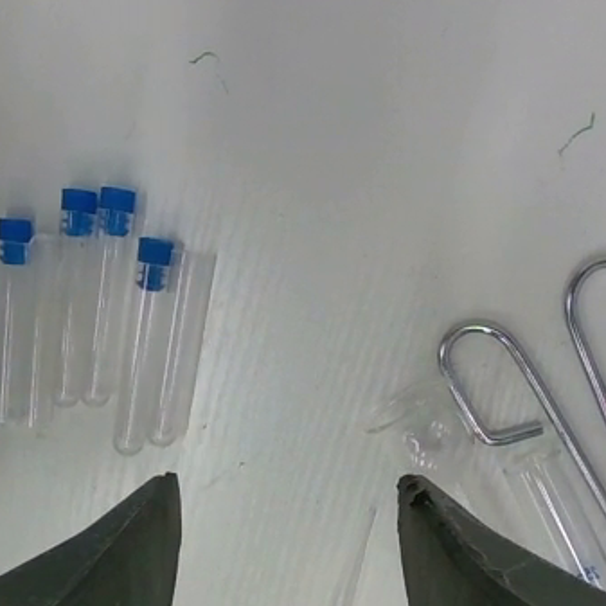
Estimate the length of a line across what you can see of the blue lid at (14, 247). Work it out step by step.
Actual span ≈ 1.7 cm
Endpoints: (14, 218), (14, 265)
Span in the image = 265 − 218 = 47 px
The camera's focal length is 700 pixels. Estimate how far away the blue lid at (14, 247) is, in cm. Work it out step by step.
Distance from the camera = focal length × actual span ÷ span in the image = 700 × 1.7 ÷ 47 = 25.3 cm
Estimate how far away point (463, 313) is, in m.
0.26
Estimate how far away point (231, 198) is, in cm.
26.1
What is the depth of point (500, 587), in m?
0.09
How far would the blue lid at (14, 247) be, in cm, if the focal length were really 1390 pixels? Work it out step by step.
Distance from the camera = focal length × actual span ÷ span in the image = 1390 × 1.7 ÷ 47 = 50.3 cm
